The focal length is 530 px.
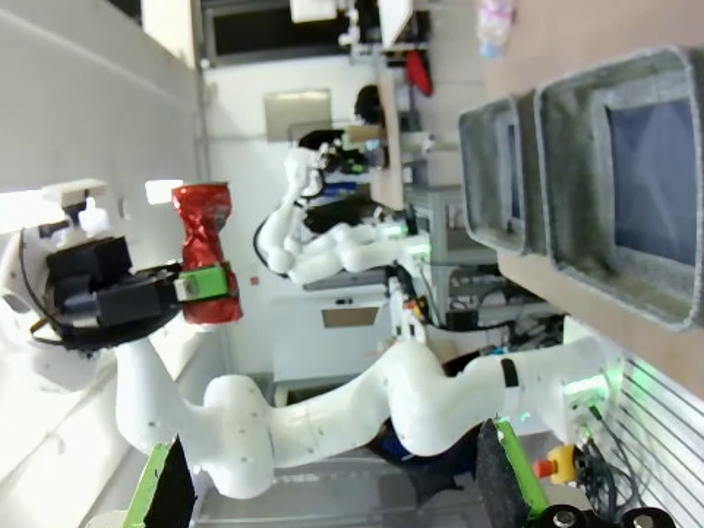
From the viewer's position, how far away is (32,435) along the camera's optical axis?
78.78 inches

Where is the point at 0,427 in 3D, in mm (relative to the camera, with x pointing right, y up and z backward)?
(-1423, -650, -1784)

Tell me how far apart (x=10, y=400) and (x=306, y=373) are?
12.465 feet

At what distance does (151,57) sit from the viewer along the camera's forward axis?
3856 mm

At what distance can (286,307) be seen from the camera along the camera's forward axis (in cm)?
537.9

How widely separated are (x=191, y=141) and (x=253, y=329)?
2.041 metres

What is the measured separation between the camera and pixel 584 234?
1.993 feet

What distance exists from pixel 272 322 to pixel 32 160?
11.374 ft

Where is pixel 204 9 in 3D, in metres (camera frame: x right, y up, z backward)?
(-1.486, 2.675, -5.031)

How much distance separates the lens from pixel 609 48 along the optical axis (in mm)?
539

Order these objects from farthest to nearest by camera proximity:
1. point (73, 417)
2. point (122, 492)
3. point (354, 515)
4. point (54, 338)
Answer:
point (354, 515)
point (122, 492)
point (73, 417)
point (54, 338)

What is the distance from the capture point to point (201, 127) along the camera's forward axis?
5056 mm

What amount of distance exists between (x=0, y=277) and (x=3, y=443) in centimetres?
189.5

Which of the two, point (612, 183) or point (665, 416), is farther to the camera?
point (665, 416)

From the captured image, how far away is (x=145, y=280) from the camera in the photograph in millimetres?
407

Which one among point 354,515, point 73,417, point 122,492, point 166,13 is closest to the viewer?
point 73,417

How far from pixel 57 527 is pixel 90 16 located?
114.42 inches

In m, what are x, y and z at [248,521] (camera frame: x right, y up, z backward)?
(-0.740, -1.868, -3.548)

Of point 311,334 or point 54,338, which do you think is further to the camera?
point 311,334

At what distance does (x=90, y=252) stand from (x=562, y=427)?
826 mm

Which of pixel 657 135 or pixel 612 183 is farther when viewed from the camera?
pixel 612 183

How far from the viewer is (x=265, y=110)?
17.186 feet

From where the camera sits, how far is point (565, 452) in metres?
0.981
